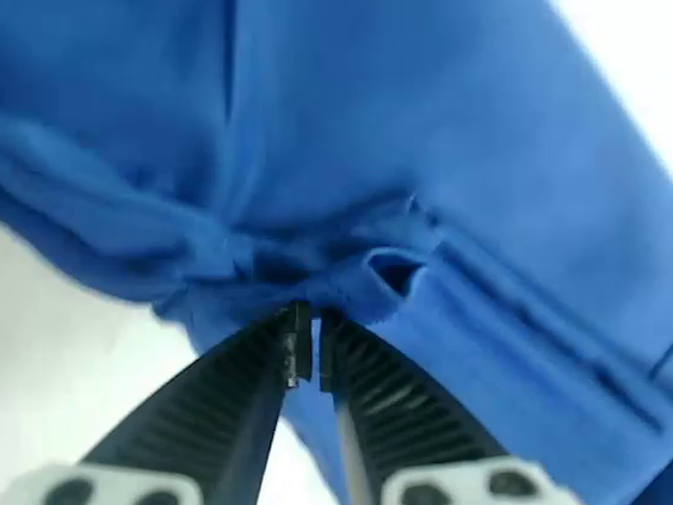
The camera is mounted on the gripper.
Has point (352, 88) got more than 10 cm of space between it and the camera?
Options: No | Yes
Yes
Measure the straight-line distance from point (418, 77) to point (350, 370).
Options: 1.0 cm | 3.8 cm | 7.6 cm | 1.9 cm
7.6 cm
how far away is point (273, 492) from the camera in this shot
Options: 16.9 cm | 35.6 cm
16.9 cm
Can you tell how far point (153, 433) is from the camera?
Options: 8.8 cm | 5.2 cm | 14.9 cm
8.8 cm
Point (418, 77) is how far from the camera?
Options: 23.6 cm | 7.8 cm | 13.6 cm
13.6 cm
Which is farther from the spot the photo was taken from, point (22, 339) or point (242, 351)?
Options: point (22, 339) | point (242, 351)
point (22, 339)
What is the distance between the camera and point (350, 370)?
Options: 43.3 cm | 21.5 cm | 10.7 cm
10.7 cm
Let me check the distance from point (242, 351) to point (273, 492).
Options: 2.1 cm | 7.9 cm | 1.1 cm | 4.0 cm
7.9 cm
